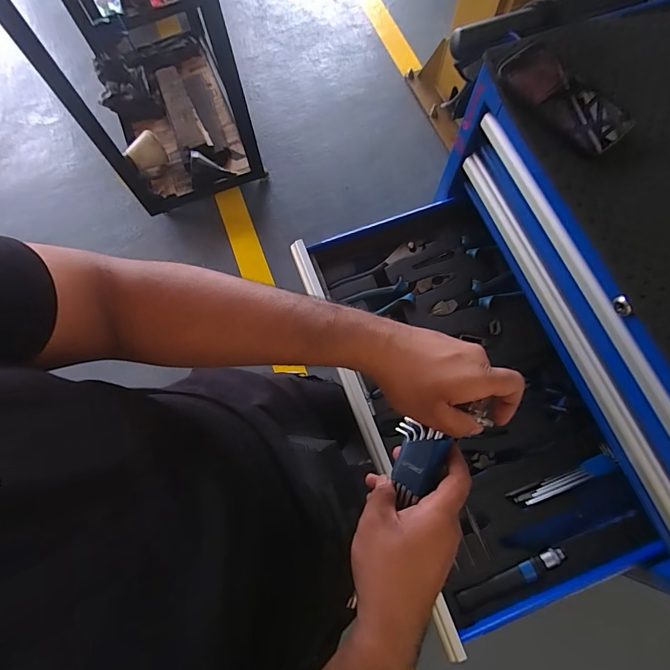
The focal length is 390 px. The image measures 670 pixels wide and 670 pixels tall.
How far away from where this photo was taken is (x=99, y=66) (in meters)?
1.620

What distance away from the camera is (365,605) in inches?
11.16

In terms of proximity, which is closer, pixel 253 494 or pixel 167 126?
pixel 253 494

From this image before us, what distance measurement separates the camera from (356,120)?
1.739m

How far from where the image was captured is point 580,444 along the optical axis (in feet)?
1.912

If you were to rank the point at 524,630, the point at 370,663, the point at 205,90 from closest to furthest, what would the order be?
the point at 370,663 < the point at 524,630 < the point at 205,90

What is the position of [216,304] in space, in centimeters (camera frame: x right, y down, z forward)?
(-9.5, -2.4, 31.5)

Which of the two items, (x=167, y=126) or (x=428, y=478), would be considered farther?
(x=167, y=126)

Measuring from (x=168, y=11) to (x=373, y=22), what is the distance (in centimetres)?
99.2

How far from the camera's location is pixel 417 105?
1795mm

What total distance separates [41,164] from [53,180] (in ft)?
0.257

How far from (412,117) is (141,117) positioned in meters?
1.149

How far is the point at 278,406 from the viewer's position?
21.66 inches

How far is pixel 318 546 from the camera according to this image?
39.0cm

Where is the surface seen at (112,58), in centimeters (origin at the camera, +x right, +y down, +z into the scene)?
(-89.8, -111.5, 159.3)

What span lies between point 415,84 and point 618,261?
5.928 ft

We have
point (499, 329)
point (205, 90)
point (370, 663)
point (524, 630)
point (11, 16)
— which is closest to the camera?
point (370, 663)

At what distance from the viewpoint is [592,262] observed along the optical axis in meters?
0.434

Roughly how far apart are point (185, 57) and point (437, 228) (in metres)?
1.673

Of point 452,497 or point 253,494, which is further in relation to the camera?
point 253,494

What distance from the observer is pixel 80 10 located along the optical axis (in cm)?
151.4

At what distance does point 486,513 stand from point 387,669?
33.3cm

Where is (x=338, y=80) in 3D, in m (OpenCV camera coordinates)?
(0.019, -1.193, 1.851)
